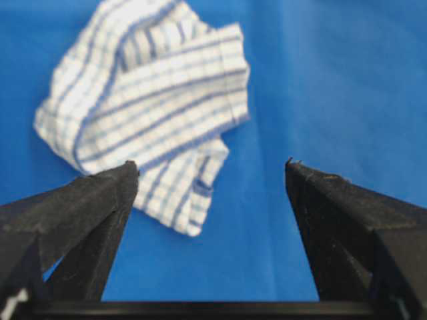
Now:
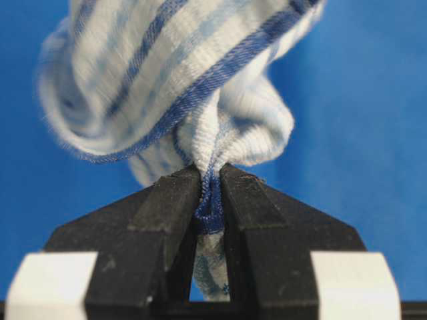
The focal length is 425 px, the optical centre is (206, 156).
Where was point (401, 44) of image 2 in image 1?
[363, 78]
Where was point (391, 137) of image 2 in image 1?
[357, 153]
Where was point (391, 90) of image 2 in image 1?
[355, 115]
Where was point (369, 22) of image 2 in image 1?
[336, 62]
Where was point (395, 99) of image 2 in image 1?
[359, 123]
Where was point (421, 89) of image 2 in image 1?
[381, 114]
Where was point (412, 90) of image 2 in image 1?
[373, 115]
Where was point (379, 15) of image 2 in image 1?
[343, 56]
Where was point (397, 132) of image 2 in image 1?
[363, 149]
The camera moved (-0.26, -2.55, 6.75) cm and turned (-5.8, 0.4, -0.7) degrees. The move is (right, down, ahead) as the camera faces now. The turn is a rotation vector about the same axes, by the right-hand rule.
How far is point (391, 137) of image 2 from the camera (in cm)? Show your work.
In image 1: (357, 153)
Lens distortion: small
With the camera's turn undone = (357, 153) rotated by (5.8, -0.4, 0.7) degrees = (355, 112)
Shift in x = 355 − 391 = -36 px
Pixels from centre = 355 − 206 = 149 px
Depth = (focal length × move right − pixels from centre × move ahead) / shift = (425 × (-0.26) − 149 × 6.75) / (-36) = (-110.5 − 1005.75) / (-36) = -1116.25 / (-36) = 31.0 cm
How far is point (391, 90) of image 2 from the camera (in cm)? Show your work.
In image 1: (355, 115)
Lens distortion: small
With the camera's turn undone = (355, 115) rotated by (5.8, -0.4, 0.7) degrees = (355, 73)
Shift in x = 355 − 391 = -36 px
Pixels from centre = 355 − 206 = 149 px
Depth = (focal length × move right − pixels from centre × move ahead) / shift = (425 × (-0.26) − 149 × 6.75) / (-36) = (-110.5 − 1005.75) / (-36) = -1116.25 / (-36) = 31.0 cm
